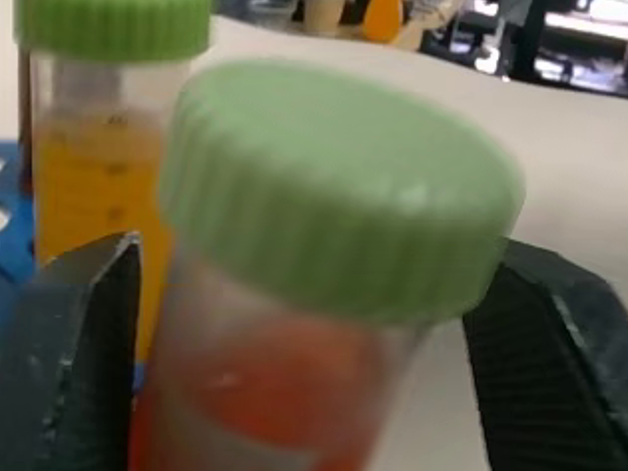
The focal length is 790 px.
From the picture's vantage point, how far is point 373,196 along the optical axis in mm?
64

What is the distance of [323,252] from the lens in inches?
2.57

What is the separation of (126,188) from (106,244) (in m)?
0.047

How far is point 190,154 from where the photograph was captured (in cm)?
6.9

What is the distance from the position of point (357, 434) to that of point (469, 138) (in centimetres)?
3.1

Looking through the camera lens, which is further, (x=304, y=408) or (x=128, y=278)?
(x=128, y=278)

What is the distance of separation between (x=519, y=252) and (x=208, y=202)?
3.8 cm

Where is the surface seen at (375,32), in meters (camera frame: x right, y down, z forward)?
(0.089, -0.299, 1.160)

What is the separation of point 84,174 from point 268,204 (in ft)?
0.268

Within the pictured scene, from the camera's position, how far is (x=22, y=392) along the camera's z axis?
0.066 metres

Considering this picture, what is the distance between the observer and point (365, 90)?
3.48 inches

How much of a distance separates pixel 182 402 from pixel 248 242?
2.1cm

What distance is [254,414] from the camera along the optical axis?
0.075 m

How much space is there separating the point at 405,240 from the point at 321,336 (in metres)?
0.012

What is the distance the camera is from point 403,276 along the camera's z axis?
0.066 metres

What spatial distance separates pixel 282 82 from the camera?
0.084m

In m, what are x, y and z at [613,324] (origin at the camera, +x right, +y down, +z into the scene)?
(0.028, 0.008, 0.077)

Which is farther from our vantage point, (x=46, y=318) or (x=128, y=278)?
(x=128, y=278)

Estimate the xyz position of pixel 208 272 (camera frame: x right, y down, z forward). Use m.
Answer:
(-0.010, 0.003, 0.071)

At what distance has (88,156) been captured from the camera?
136 millimetres
